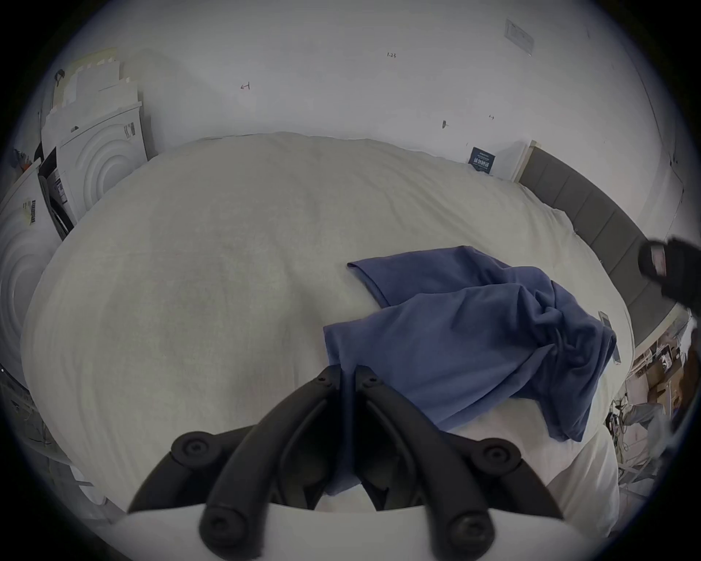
Q1. Which one's nearer, the spot at pixel column 205, row 397 or the spot at pixel column 513, row 360?
A1. The spot at pixel column 205, row 397

Q2. Estimate the extra distance from the camera to the spot at pixel column 455, row 141 compared with the spot at pixel column 203, row 373. I need it in millimetres.
A2. 712 mm

Q3. How far back from the spot at pixel column 227, row 353 is the spot at pixel column 498, row 293 along the optical axis, in millimetres?
A3. 32 mm

Q4. I want to know how far the spot at pixel column 292, row 118 is from the camera. I need it in millimetres.
A4. 746 mm

